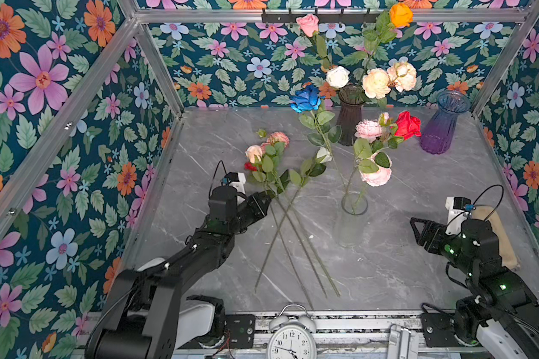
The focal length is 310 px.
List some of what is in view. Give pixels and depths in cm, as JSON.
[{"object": "pink rose stem", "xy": [308, 24], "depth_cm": 84.5}, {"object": "pink double carnation stem", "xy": [374, 166], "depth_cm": 64.0}, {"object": "red rose stem", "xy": [408, 126], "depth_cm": 59.5}, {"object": "clear glass cup", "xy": [354, 208], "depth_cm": 79.2}, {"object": "cream double-bloom flower stem", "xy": [377, 82], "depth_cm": 77.6}, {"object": "dark pink ribbed glass vase", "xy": [350, 97], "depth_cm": 93.0}]
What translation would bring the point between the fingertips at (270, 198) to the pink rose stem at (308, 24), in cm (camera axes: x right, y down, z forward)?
11.0, -48.2, -5.1
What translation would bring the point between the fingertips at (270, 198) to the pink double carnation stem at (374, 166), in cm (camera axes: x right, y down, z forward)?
24.7, -11.5, -25.6
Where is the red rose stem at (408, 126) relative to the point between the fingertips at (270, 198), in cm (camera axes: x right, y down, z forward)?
30.2, -19.5, -30.2
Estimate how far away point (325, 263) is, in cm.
85.9
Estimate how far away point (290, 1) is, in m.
0.924
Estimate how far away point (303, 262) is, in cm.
85.8
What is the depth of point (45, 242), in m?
0.669
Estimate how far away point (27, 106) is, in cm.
61.9
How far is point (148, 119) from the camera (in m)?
1.074
